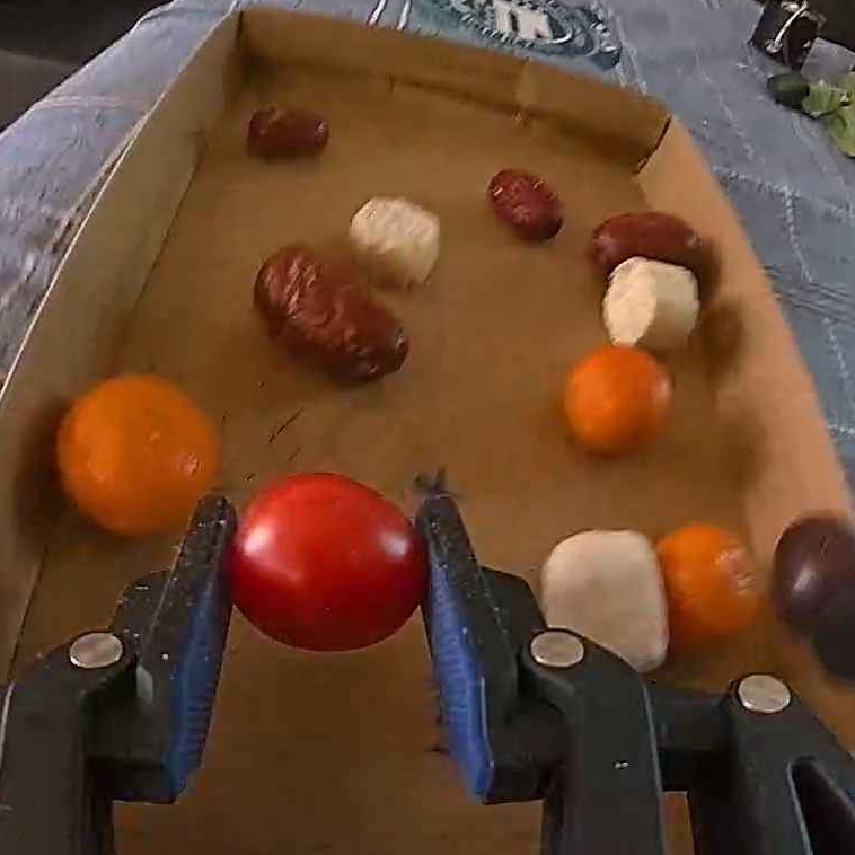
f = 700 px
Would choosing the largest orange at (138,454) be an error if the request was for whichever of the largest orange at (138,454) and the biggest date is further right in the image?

yes

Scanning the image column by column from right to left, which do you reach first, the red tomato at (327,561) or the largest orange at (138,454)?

the red tomato

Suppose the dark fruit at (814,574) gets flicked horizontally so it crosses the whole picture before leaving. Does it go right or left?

left

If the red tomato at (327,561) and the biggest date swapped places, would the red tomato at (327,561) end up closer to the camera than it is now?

no

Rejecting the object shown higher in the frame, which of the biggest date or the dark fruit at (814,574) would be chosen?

the dark fruit

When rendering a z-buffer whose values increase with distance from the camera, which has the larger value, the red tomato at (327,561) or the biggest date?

the biggest date

